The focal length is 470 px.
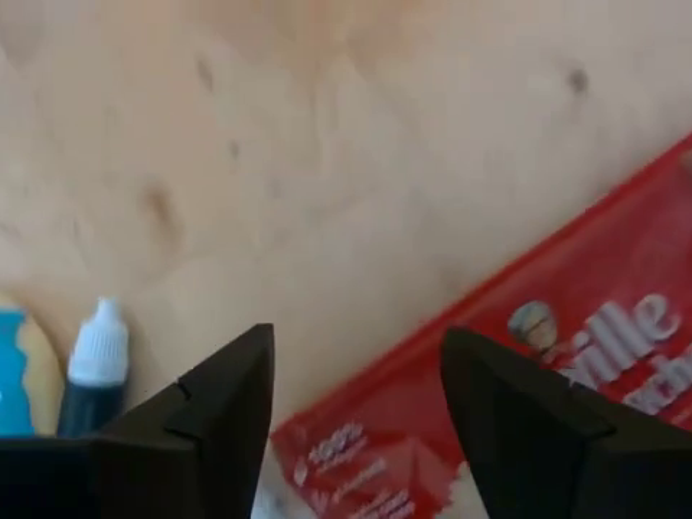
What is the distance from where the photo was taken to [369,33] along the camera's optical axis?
0.14 m

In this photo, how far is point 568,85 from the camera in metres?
0.13

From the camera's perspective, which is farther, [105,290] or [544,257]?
[105,290]

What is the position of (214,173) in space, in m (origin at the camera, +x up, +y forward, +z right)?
(0.028, 0.148, -0.043)

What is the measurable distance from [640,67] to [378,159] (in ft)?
0.24

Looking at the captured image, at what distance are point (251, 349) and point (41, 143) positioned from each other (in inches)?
5.11

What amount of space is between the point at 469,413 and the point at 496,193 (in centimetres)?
6.8

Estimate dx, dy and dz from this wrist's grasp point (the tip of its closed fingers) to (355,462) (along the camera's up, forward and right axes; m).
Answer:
(-0.035, 0.015, 0.000)

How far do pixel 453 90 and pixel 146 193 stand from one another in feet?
0.34

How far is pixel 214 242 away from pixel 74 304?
57 mm

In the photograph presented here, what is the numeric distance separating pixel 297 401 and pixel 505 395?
0.08 metres

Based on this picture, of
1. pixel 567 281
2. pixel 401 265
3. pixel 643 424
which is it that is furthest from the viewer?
pixel 401 265

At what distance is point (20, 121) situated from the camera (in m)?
0.16

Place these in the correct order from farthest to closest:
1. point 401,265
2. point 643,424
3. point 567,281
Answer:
point 401,265 → point 567,281 → point 643,424

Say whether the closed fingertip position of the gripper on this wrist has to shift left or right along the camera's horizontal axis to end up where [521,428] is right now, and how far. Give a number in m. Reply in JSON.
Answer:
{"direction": "right", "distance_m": 0.025}

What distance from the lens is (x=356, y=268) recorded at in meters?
0.14

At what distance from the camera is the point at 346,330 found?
142mm

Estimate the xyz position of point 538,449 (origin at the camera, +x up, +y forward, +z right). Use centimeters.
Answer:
(-2.8, 7.0, 2.8)

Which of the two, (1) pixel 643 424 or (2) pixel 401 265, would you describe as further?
(2) pixel 401 265

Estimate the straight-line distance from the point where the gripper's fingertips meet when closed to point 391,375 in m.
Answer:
0.02

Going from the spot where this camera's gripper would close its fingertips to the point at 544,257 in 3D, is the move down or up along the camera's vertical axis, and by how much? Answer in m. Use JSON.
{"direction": "up", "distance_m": 0.019}

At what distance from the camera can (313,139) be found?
143 mm

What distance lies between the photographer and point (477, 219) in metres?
0.14

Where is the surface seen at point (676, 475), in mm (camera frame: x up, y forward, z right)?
(-21, 47, 32)

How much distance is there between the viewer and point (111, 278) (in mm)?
154

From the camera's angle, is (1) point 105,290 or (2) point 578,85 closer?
(2) point 578,85

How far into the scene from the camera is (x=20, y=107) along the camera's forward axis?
0.524 ft
